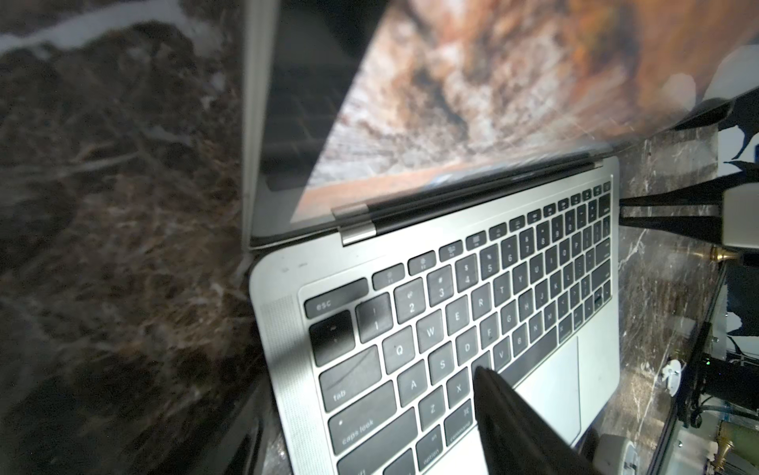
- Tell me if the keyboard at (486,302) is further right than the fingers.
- yes
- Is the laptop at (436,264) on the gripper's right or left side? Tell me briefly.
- Measured against the claw, the laptop at (436,264) lies right.
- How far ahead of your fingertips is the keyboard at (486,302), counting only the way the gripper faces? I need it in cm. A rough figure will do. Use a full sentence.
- Only counting the approach direction, the keyboard at (486,302) is forward of the fingertip plane by 6 centimetres.
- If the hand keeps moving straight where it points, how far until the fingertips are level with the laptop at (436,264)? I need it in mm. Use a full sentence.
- Looking down the gripper's axis, the fingertips are behind the laptop at (436,264) by 47 millimetres.
